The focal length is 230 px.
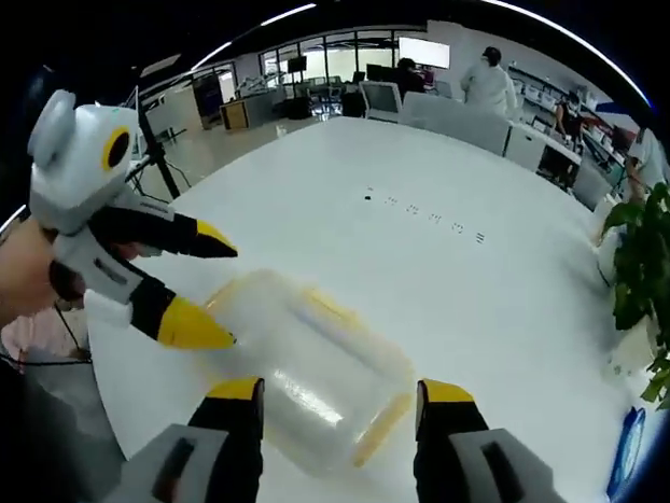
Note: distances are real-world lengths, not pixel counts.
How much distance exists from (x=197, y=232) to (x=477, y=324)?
12.16 inches

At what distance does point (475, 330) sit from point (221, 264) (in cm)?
36.0

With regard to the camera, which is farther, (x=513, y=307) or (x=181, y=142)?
(x=181, y=142)

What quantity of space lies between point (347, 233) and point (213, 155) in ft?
11.377

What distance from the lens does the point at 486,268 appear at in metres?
0.275

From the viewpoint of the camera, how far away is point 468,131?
2.225 feet

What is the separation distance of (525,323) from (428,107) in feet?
2.814

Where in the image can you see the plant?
(648, 265)

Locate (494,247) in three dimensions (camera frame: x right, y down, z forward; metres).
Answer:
(0.259, -0.013, 0.303)

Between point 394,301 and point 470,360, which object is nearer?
point 470,360

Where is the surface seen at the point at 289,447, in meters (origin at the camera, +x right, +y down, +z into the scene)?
(-0.043, 0.178, 0.147)

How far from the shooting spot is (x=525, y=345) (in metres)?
0.187

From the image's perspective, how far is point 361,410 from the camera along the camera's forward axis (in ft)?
0.561

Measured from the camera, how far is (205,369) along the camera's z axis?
8.00 inches

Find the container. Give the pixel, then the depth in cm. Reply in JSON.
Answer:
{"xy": [315, 368], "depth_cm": 20.5}

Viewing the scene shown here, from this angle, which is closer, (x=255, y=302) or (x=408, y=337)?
(x=408, y=337)

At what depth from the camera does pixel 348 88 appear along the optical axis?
3386 millimetres

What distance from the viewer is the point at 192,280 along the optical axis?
0.301m

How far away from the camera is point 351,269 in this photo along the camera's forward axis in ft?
0.955
